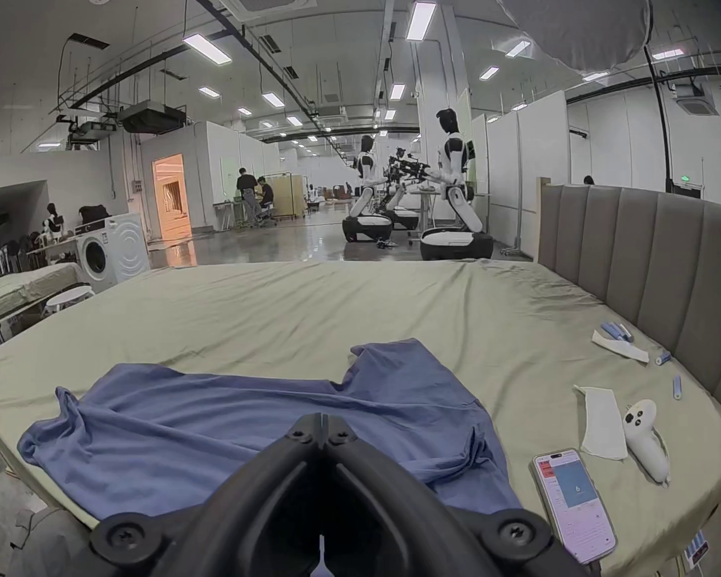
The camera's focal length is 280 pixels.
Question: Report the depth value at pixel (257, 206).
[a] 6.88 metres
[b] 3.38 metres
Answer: [a] 6.88 metres

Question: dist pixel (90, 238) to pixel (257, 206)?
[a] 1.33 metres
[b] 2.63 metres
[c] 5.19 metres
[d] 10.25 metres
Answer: [c] 5.19 metres

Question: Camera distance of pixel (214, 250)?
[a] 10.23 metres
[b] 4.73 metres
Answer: [b] 4.73 metres

